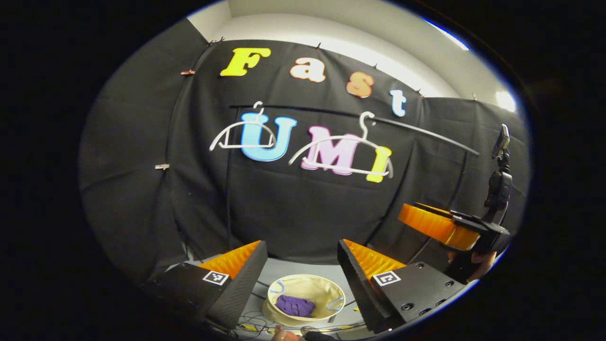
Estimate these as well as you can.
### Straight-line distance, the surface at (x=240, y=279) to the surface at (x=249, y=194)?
About 89.5 centimetres.

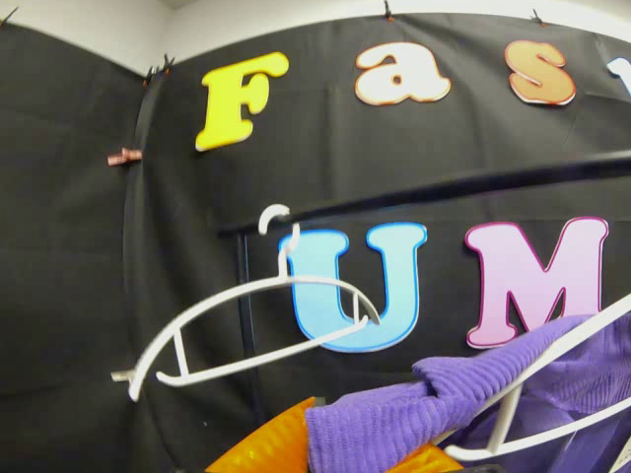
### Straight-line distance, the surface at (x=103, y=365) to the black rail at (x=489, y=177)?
About 99.9 centimetres.

